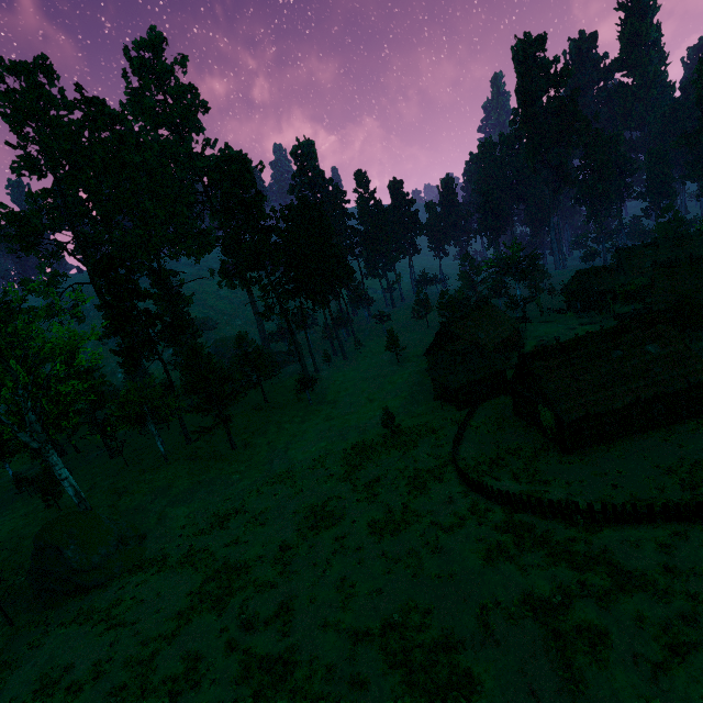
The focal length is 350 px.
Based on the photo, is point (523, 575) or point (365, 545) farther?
point (365, 545)

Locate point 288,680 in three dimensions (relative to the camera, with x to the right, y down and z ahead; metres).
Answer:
(-2.98, 15.55, 16.61)

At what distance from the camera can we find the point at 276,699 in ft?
52.5

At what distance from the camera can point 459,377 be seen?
124 feet

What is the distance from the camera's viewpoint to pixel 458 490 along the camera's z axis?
26047 mm

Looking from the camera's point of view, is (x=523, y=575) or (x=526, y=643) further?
(x=523, y=575)

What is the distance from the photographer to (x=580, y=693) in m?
12.7

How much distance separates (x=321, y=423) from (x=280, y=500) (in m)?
14.7

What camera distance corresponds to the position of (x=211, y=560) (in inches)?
1038

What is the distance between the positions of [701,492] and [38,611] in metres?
45.4

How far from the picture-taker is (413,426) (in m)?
37.9

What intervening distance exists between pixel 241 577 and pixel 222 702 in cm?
766

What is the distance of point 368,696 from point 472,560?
306 inches

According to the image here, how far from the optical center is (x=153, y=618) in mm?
22438

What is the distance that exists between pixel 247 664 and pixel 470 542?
13272mm

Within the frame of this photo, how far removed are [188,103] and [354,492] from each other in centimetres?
6738

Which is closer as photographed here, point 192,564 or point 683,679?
point 683,679

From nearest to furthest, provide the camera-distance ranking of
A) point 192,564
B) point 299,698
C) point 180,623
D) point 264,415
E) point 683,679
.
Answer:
1. point 683,679
2. point 299,698
3. point 180,623
4. point 192,564
5. point 264,415

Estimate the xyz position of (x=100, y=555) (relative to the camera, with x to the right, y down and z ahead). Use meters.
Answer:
(-20.38, 16.55, 28.55)

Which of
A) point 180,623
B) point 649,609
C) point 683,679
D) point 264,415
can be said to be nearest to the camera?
point 683,679

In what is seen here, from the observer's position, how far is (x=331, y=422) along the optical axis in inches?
1783

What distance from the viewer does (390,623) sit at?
59.0ft

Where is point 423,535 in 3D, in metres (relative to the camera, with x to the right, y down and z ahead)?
(4.63, 11.83, 22.61)
